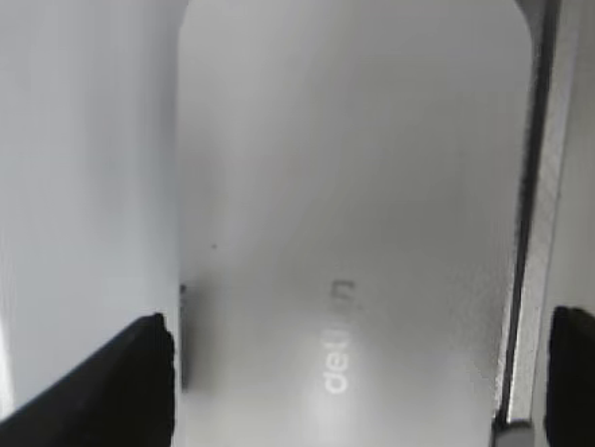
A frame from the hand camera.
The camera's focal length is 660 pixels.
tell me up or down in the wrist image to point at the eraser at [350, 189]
Up
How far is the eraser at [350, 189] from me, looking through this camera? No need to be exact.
5 inches
